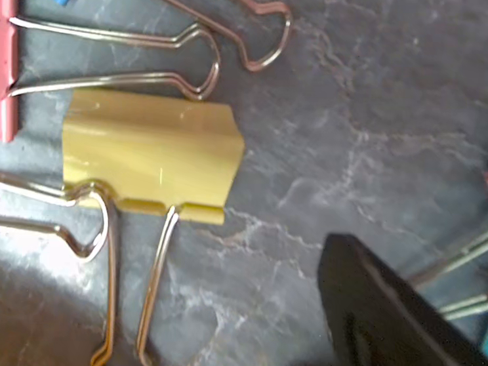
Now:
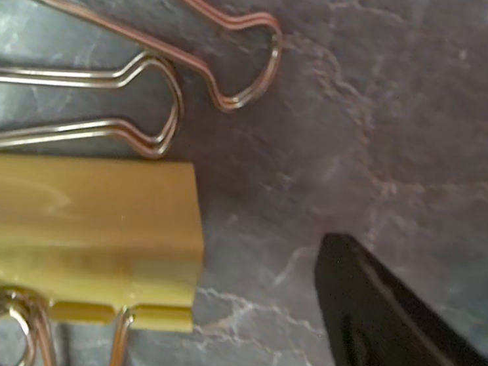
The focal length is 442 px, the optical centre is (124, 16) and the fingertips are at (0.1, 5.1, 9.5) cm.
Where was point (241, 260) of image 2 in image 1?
[254, 186]
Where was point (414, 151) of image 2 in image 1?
[381, 109]
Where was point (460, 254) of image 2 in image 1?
[413, 189]
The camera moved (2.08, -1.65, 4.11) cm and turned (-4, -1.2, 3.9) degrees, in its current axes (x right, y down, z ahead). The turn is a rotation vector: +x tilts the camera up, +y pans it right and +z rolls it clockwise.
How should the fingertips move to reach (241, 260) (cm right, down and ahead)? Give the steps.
In image 1: (254, 186)
Lens distortion: small
With the camera's turn undone = (254, 186) rotated by (4, 1.2, -3.9) degrees = (271, 143)
Disparity in y = 143 - 260 = -117 px
Pixels from centre = 143 - 16 = 127 px
Depth = (focal length * move down - pixels from centre * move ahead) / disparity = (442 * (-1.65) - 127 * 4.11) / (-117) = (-729.3 - 521.97) / (-117) = -1251.27 / (-117) = 10.7 cm
Right of the camera: about 2.8 cm
Down from the camera: about 5.5 cm
Offset = (right, down, depth) - fingertips = (2.8, 5.5, 10.7) - (0.1, 5.1, 9.5) = (2.7, 0.4, 1.2) cm
If I closed now, would that point be between the fingertips? maybe
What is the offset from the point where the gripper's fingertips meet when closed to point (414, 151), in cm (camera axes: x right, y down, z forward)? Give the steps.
In image 1: (381, 109)
Lens distortion: small
With the camera's turn undone = (381, 109) rotated by (4, 1.2, -3.9) degrees = (395, 60)
Disparity in y = 60 - 151 = -91 px
Pixels from centre = 60 - 16 = 44 px
Depth = (focal length * move down - pixels from centre * move ahead) / disparity = (442 * (-1.65) - 44 * 4.11) / (-91) = (-729.3 - 180.84) / (-91) = -910.14 / (-91) = 10.0 cm
Right of the camera: about 6.6 cm
Down from the camera: about 2.9 cm
Offset = (right, down, depth) - fingertips = (6.6, 2.9, 10.0) - (0.1, 5.1, 9.5) = (6.5, -2.2, 0.5) cm
If I closed now, would that point be between the fingertips? no
